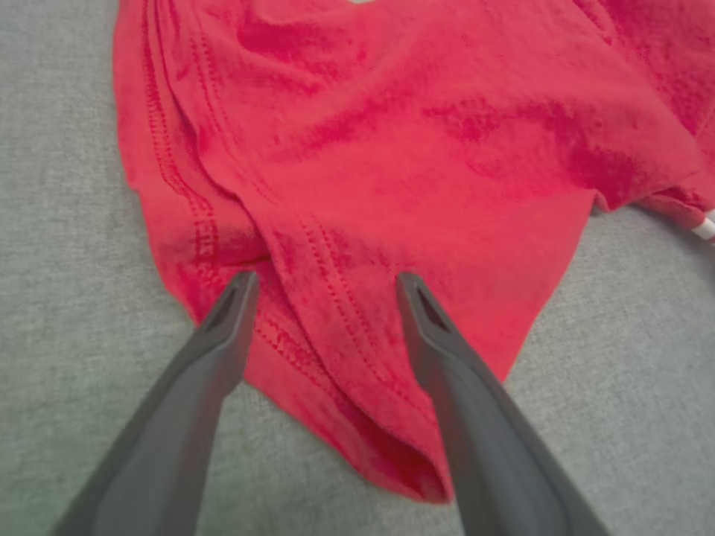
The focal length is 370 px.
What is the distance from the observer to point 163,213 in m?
0.106

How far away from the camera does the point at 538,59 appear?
0.173 m

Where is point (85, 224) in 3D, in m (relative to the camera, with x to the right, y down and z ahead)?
(-0.082, -0.013, 0.106)

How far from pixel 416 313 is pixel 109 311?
0.084 m

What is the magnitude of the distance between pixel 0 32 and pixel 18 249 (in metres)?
0.102

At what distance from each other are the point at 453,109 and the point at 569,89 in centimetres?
5.4

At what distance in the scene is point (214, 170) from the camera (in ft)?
0.389

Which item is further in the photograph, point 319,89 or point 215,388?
point 319,89

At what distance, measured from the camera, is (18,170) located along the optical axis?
106mm

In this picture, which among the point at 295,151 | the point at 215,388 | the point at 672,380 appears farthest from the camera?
the point at 672,380

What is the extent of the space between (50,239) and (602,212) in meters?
0.224

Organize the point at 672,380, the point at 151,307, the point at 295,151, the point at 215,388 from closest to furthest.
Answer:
the point at 215,388
the point at 151,307
the point at 295,151
the point at 672,380

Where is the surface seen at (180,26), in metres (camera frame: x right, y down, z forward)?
(-0.067, -0.092, 0.131)

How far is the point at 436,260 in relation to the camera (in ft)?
0.424

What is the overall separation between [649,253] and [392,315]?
14.6cm

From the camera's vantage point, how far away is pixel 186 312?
0.347 ft

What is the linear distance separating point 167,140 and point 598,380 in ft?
0.590

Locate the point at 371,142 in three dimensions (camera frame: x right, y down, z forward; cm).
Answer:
(0.6, -5.1, 14.9)

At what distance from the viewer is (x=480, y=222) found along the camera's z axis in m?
0.149

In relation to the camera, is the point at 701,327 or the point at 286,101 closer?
the point at 286,101

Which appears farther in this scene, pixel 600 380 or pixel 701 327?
pixel 701 327

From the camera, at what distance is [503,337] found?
0.443 ft

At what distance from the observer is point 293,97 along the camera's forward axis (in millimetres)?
144
